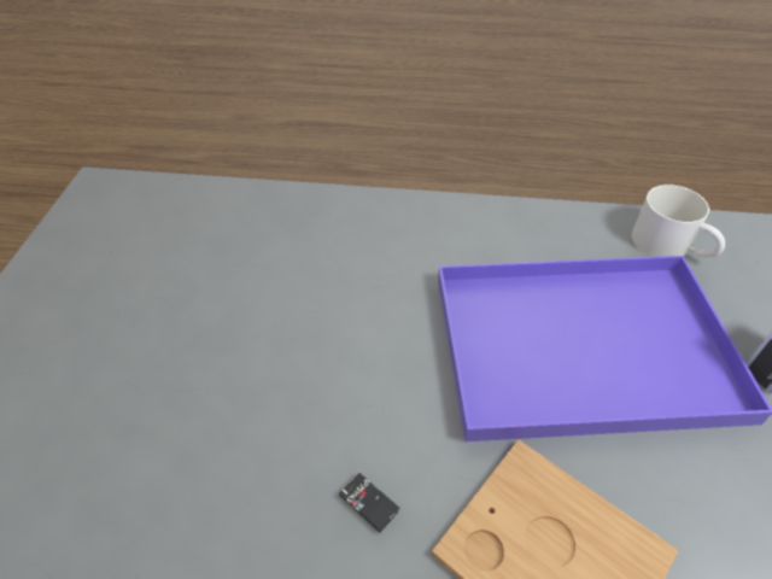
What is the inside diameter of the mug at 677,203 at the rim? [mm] about 81 millimetres
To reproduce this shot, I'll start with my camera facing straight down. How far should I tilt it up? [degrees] about 42 degrees
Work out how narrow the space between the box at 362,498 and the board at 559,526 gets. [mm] about 51 millimetres
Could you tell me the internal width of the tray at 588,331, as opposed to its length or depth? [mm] about 245 millimetres
